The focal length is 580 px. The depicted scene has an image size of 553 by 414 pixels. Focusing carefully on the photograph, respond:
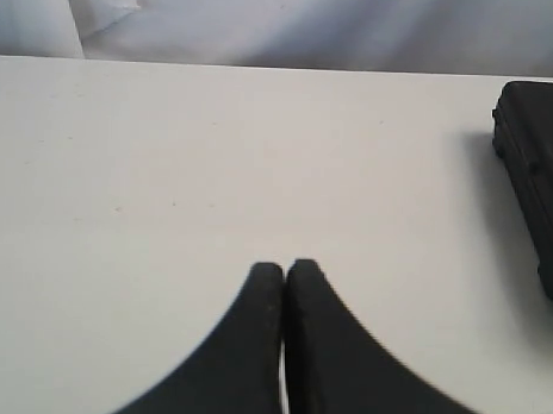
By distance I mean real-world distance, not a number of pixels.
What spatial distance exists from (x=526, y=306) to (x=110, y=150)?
1.169 feet

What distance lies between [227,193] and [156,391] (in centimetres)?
40.1

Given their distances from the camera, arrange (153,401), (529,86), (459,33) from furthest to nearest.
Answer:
1. (459,33)
2. (529,86)
3. (153,401)

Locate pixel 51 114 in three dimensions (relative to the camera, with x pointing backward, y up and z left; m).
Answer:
(-0.574, 0.091, 0.220)

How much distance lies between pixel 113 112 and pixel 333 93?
22.7 cm

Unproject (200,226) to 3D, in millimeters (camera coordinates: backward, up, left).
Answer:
(-435, -14, 56)

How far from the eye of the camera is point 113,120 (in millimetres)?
566

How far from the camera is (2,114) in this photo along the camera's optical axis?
0.574 meters

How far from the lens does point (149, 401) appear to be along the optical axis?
0.224ft

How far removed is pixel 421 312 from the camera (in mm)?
370

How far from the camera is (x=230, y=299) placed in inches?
14.89

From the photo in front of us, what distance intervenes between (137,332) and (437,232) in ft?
0.728

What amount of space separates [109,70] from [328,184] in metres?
0.327

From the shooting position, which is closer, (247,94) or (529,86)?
(529,86)

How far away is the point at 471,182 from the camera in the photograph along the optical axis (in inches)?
19.05

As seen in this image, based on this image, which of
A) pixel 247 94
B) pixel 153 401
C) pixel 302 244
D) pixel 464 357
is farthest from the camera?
pixel 247 94

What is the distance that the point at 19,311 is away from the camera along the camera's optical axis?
0.370 meters

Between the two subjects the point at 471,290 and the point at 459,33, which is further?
the point at 459,33

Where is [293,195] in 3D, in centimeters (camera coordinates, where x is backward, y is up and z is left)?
(-46.7, 0.9, -1.4)

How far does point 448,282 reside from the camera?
39.1cm

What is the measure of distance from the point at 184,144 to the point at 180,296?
19.0cm

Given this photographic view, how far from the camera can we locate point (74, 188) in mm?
475

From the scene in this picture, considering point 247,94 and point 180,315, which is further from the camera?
point 247,94
